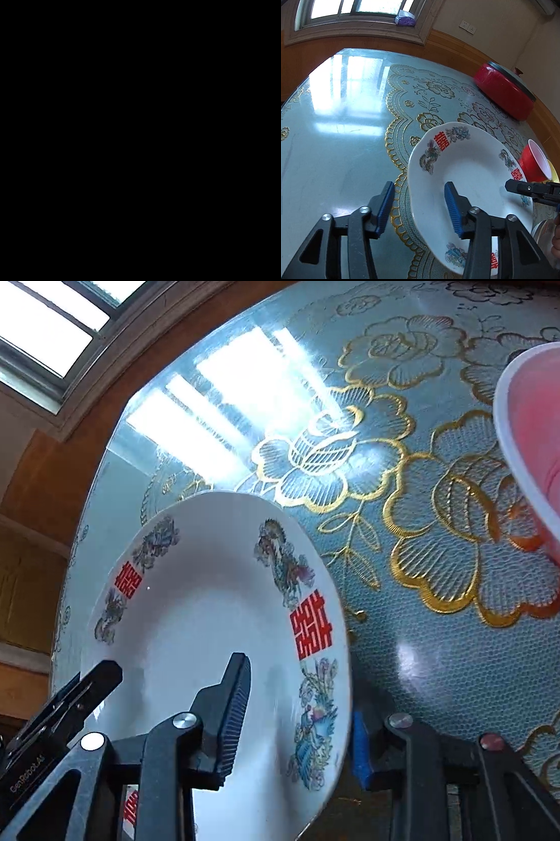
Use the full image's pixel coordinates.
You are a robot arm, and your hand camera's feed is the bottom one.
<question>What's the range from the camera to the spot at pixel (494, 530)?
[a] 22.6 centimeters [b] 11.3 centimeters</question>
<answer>[b] 11.3 centimeters</answer>
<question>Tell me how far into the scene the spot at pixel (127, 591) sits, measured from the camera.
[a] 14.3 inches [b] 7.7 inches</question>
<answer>[b] 7.7 inches</answer>
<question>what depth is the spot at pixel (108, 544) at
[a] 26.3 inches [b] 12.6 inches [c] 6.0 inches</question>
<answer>[b] 12.6 inches</answer>
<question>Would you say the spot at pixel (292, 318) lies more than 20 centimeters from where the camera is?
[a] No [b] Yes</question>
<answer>[b] Yes</answer>
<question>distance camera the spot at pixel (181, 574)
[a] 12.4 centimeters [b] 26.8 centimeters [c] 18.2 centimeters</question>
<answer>[c] 18.2 centimeters</answer>
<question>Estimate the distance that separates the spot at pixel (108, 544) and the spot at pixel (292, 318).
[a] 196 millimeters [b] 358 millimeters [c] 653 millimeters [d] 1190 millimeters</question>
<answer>[b] 358 millimeters</answer>
